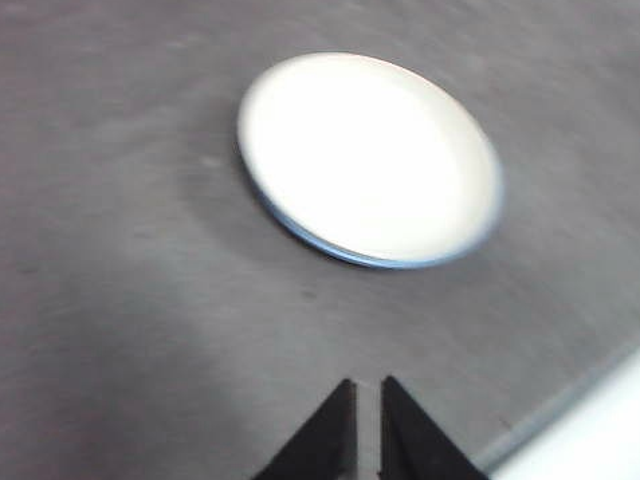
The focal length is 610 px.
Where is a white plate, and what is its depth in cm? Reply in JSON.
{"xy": [366, 157], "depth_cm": 49.6}
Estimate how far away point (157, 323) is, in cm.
39.5
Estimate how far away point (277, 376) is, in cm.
39.2
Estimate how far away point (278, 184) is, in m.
0.46
